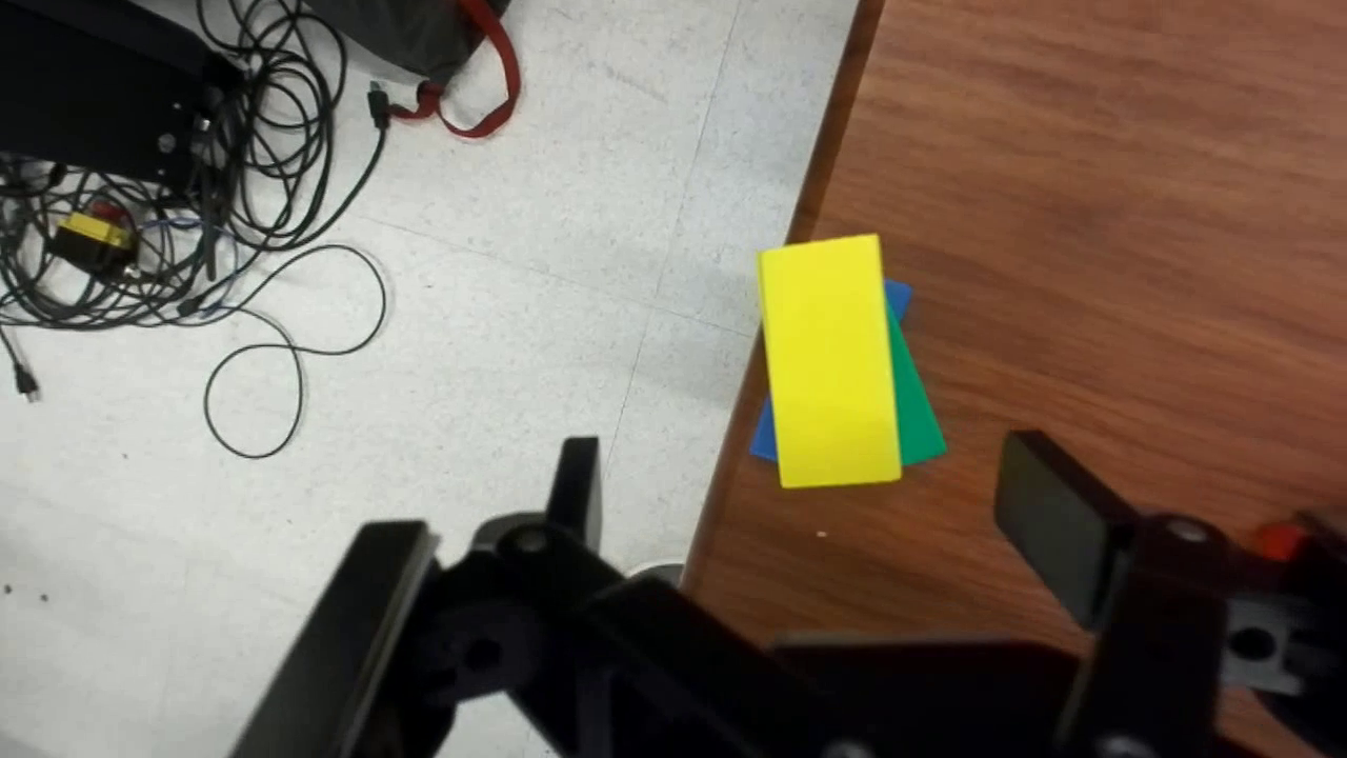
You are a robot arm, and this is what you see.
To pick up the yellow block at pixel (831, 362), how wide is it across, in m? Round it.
The yellow block at pixel (831, 362): about 0.03 m.
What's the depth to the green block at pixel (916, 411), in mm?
It's about 196 mm away.
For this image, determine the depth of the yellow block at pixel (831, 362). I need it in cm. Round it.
Looks like 18 cm.
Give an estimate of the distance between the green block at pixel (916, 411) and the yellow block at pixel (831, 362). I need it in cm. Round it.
approx 3 cm
